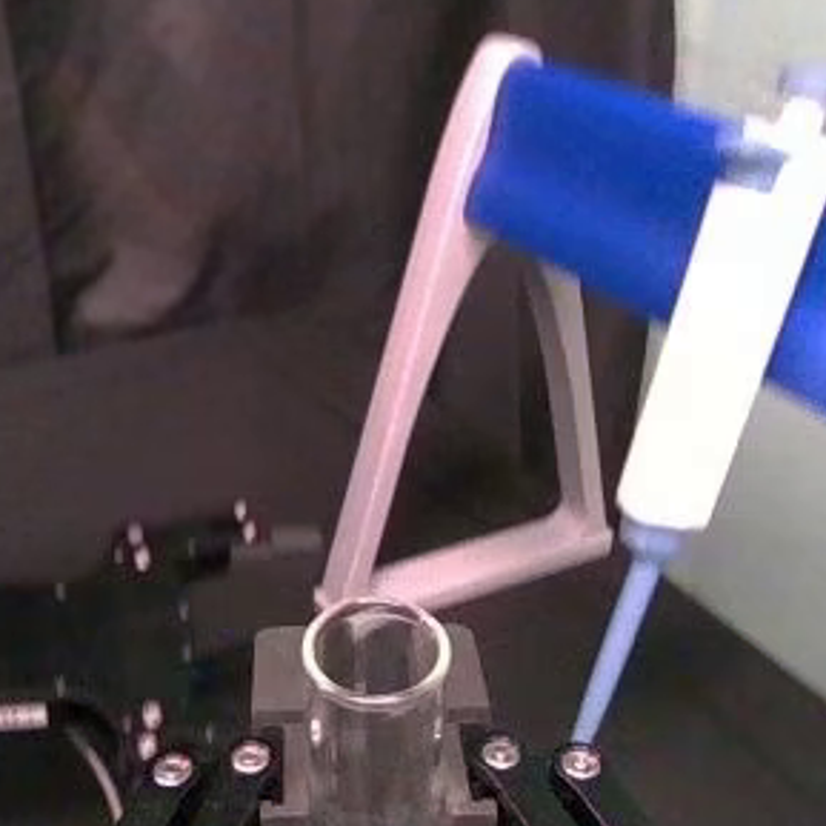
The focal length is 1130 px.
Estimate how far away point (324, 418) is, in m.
0.714
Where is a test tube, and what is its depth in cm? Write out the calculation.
Location: (378, 653)
Endpoints: (310, 744), (441, 744)
Span in the image = 441 − 310 = 131 px
Actual span ≈ 1.6 cm
Depth = focal length × actual span ÷ span in the image = 1130 × 1.6 ÷ 131 = 13.8 cm
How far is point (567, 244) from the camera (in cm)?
42.3
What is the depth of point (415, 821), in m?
0.141
